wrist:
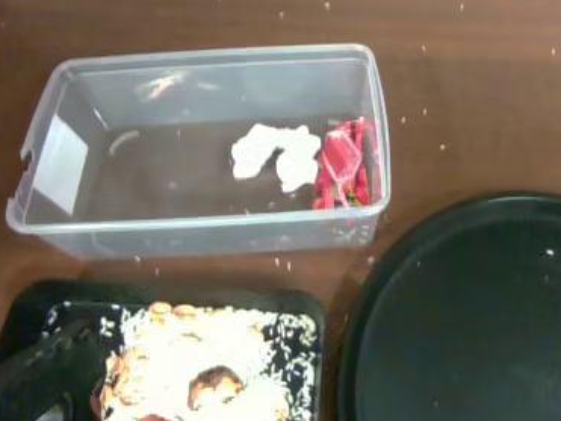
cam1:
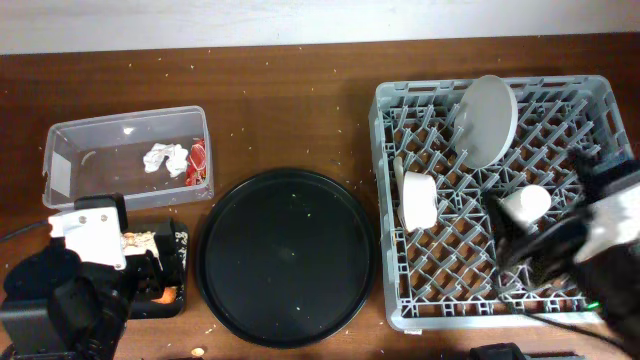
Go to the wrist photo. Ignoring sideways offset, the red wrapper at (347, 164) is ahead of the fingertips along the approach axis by 39.7 cm.
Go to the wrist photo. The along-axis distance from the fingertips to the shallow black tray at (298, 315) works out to 27.2 cm.
